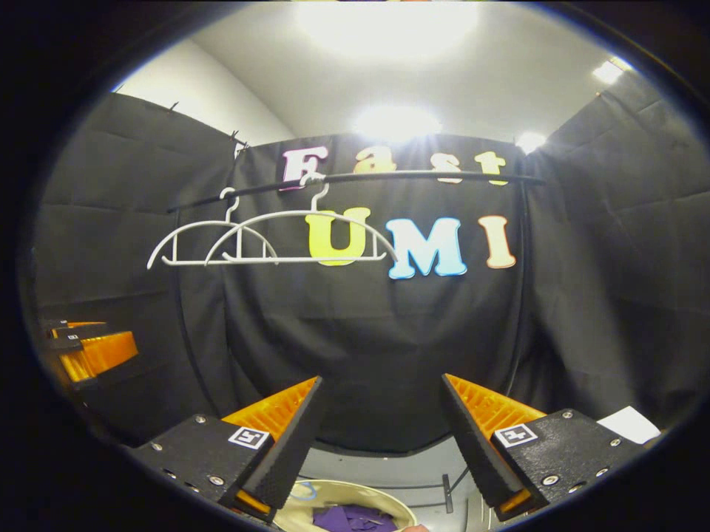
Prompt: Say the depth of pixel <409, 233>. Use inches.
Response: 41.5

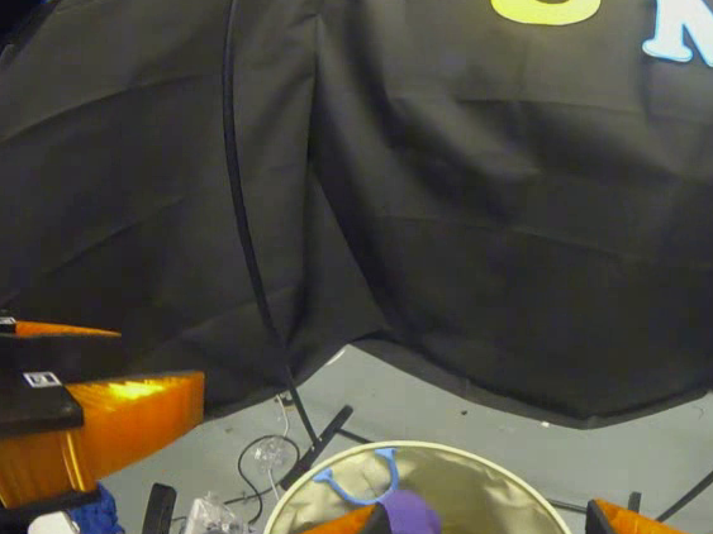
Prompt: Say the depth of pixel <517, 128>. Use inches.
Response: 32.9

